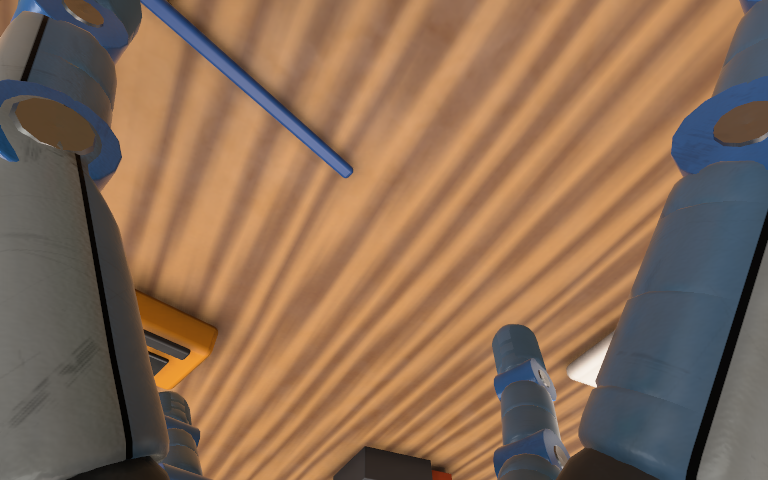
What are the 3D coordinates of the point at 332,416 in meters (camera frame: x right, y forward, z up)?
(-0.084, 0.697, -0.288)

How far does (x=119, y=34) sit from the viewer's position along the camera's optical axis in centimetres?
8.2

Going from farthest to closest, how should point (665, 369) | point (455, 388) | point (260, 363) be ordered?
1. point (455, 388)
2. point (260, 363)
3. point (665, 369)

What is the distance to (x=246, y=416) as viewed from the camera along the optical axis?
0.690 meters

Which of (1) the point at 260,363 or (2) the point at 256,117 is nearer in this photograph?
(2) the point at 256,117

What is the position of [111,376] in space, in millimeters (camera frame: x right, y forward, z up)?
(-29, 46, -15)

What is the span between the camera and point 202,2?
1.038 feet

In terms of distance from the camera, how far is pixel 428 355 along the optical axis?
59.9 centimetres

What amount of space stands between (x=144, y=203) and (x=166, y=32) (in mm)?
173

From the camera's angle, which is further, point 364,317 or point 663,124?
point 364,317

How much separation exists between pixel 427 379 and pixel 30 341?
2.081ft

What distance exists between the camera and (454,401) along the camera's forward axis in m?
0.678

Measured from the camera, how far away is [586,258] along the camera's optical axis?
49.0cm

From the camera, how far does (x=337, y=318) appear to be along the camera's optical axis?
54.4cm

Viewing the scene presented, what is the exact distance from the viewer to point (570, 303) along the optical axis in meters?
0.539

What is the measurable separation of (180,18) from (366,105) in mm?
153

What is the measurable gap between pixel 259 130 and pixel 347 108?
8.2 cm

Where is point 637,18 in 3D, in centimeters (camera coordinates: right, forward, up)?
(19.7, 33.1, 17.2)

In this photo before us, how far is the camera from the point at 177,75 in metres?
0.349

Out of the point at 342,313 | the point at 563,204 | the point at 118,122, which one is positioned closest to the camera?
the point at 118,122

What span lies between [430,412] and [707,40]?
1.956 feet

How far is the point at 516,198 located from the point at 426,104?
0.140 meters

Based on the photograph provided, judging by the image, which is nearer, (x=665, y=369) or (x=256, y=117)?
(x=665, y=369)
